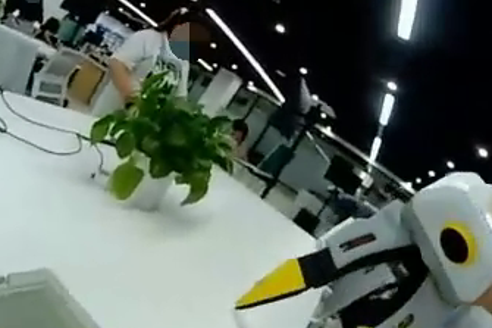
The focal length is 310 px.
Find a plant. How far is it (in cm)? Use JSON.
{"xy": [166, 130], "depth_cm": 67.4}
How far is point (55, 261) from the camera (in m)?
0.39
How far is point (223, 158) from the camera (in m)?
0.74
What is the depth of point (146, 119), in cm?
67.2
